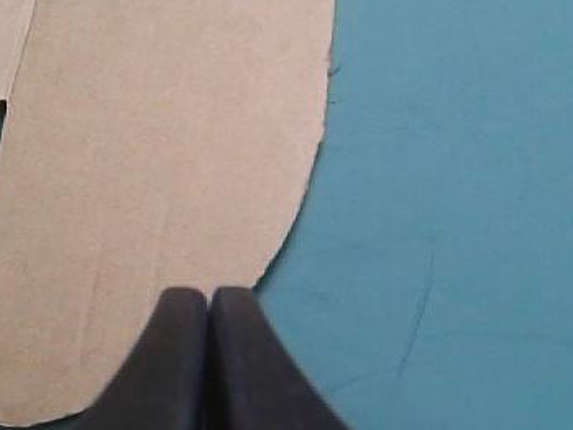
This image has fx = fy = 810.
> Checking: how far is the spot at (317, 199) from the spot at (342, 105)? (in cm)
3.1
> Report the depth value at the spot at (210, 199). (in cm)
23.6
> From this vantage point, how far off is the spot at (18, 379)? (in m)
0.218
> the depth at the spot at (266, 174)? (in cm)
24.0
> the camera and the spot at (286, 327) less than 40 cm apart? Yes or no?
Yes.
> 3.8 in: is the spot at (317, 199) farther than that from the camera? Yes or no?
Yes.
